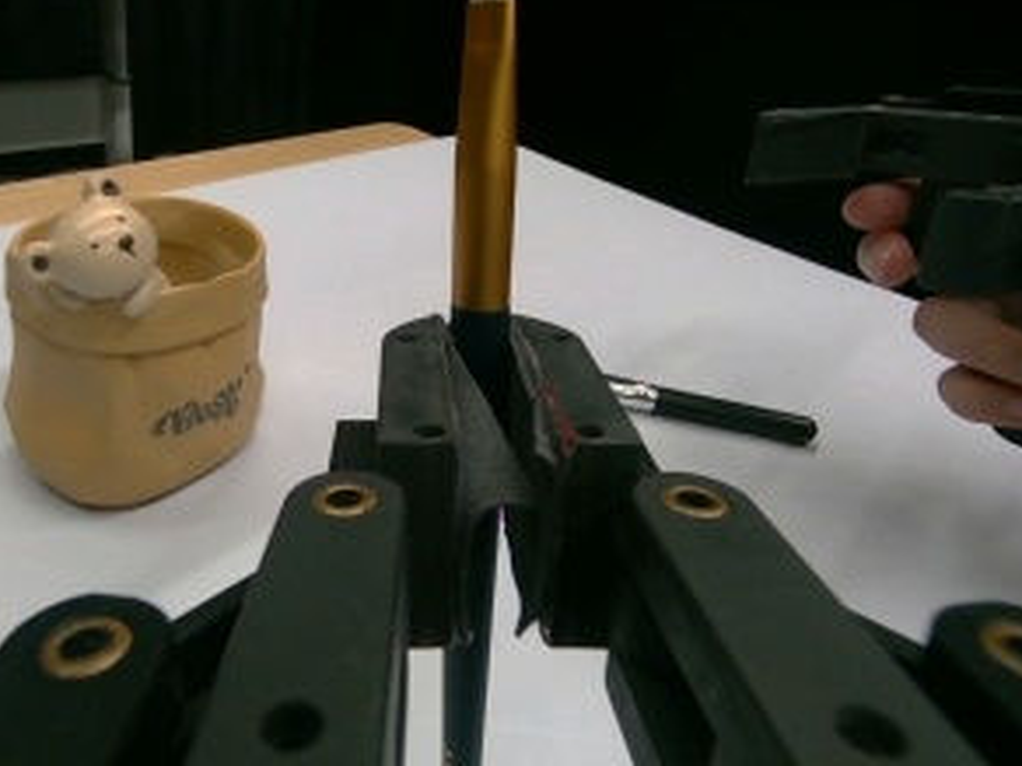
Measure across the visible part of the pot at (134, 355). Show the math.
Actual span ≈ 7.5 cm
Edge pixels: (12, 342), (260, 342)
Span in the image = 260 - 12 = 248 px
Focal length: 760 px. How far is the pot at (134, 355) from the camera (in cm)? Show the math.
Depth = focal length × actual span / span in the image = 760 × 7.5 / 248 = 23.0 cm
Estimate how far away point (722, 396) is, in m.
0.362
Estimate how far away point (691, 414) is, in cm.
33.4
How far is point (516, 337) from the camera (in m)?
0.089
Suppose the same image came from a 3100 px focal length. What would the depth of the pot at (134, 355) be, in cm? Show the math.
Depth = focal length × actual span / span in the image = 3100 × 7.5 / 248 = 93.8 cm
